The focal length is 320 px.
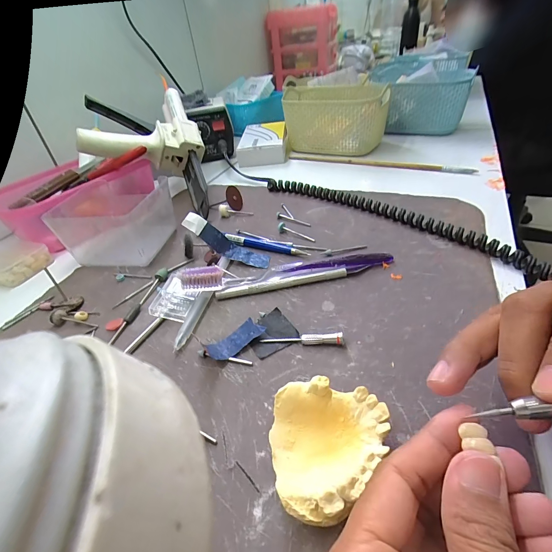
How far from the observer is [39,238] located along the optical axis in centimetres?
35.8

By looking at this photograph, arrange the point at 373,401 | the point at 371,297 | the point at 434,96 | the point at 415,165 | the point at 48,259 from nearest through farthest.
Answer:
the point at 373,401 < the point at 371,297 < the point at 48,259 < the point at 415,165 < the point at 434,96

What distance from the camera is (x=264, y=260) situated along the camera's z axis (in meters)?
0.312

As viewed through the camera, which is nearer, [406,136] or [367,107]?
[367,107]

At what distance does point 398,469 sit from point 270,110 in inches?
26.19

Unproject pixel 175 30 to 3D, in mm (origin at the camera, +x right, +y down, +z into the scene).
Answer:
(-195, -478, 618)

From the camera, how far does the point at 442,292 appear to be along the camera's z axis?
0.254 metres

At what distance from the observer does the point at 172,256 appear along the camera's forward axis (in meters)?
0.338

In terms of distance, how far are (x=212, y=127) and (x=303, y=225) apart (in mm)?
298

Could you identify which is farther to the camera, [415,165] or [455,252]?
[415,165]

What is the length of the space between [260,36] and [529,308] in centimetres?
108.4

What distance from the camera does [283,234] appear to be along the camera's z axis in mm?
347

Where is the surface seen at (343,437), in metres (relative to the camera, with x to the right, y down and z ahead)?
(0.037, 0.087, 0.172)

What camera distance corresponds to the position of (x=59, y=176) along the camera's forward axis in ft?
1.324

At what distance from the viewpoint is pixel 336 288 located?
27.1cm

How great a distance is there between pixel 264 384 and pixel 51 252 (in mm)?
313

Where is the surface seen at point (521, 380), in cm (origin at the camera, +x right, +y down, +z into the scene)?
(9.7, 4.1, 12.5)

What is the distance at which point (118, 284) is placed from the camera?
309 millimetres

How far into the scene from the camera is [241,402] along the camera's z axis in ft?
0.653

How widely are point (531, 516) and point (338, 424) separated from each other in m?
0.085

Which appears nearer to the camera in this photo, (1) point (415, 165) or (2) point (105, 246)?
(2) point (105, 246)

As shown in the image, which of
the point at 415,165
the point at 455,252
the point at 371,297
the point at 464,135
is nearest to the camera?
the point at 371,297

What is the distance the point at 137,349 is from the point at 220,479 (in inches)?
4.68
